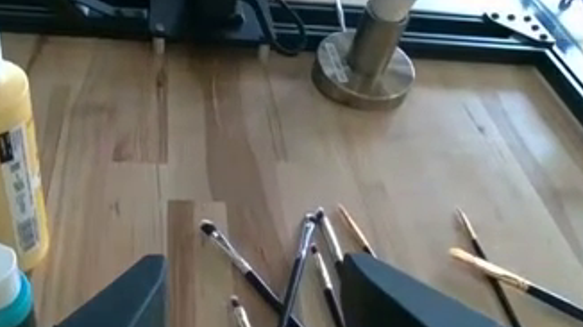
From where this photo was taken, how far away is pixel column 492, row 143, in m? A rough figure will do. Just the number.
0.56
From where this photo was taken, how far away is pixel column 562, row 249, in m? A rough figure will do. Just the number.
0.47
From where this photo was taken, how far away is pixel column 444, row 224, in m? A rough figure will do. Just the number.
0.47
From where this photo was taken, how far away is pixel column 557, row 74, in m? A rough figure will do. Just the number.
0.65
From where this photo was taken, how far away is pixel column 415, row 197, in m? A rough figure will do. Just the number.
0.48
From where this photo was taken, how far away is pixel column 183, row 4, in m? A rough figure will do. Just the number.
0.59
